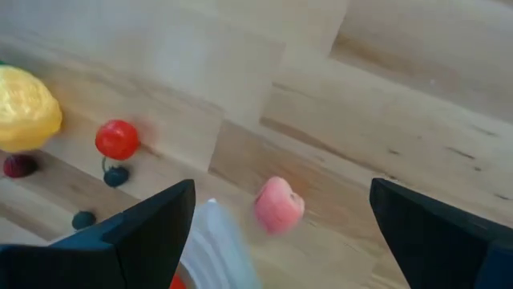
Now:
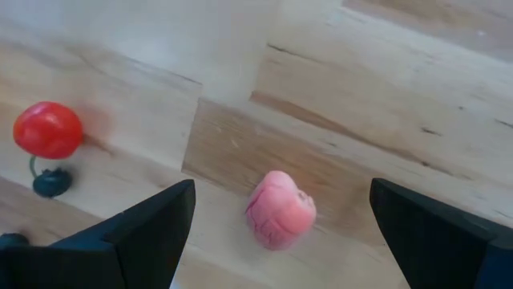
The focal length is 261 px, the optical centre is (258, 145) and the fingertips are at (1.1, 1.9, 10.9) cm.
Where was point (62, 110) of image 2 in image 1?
[126, 125]
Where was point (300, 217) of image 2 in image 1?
[290, 212]
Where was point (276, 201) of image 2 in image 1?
[273, 199]
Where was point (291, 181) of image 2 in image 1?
[286, 185]
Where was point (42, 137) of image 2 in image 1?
[113, 145]
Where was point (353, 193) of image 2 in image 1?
[336, 196]
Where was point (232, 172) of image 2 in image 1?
[244, 176]
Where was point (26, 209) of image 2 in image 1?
[97, 194]
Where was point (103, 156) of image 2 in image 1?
[151, 158]
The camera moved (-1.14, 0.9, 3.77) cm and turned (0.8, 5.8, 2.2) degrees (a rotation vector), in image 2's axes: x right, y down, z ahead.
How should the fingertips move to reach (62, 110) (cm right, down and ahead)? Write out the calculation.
Same point in image 1: (126, 125)
Lens distortion: small
With the camera's turn undone = (126, 125) rotated by (-0.8, -5.8, -2.2) degrees = (90, 133)
Disparity in x = 90 − 62 = 28 px
Pixels from centre = 90 − 258 = -168 px
Depth = (focal length × move right − pixels from centre × move ahead) ÷ disparity = (261 × (-1.14) − (-168) × 3.77) ÷ 28 = (-297.54 − (-633.36)) ÷ 28 = 335.82 ÷ 28 = 12.0 cm
Right of the camera = (x − centre x) × depth ÷ focal length = (62 − 258) × 12.0 ÷ 261 = -9.0 cm
Down from the camera = (y − centre y) × depth ÷ focal length = (110 − 145) × 12.0 ÷ 261 = -1.6 cm
Offset = (right, down, depth) − fingertips = (-9.0, -1.6, 12.0) − (1.1, 1.9, 10.9) = (-10.1, -3.5, 1.1) cm
Between the fingers? no
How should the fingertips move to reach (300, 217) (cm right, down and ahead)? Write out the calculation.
Same point in image 1: (290, 212)
Lens distortion: small
With the camera's turn undone = (290, 212) rotated by (-0.8, -5.8, -2.2) degrees = (266, 215)
Disparity in x = 266 − 300 = -34 px
Pixels from centre = 266 − 258 = 8 px
Depth = (focal length × move right − pixels from centre × move ahead) ÷ disparity = (261 × (-1.14) − 8 × 3.77) ÷ (-34) = (-297.54 − 30.16) ÷ (-34) = -327.7 ÷ (-34) = 9.6 cm
Right of the camera = (x − centre x) × depth ÷ focal length = (300 − 258) × 9.6 ÷ 261 = 1.5 cm
Down from the camera = (y − centre y) × depth ÷ focal length = (217 − 145) × 9.6 ÷ 261 = 2.6 cm
Offset = (right, down, depth) − fingertips = (1.5, 2.6, 9.6) − (1.1, 1.9, 10.9) = (0.4, 0.7, -1.3) cm
Between the fingers? yes
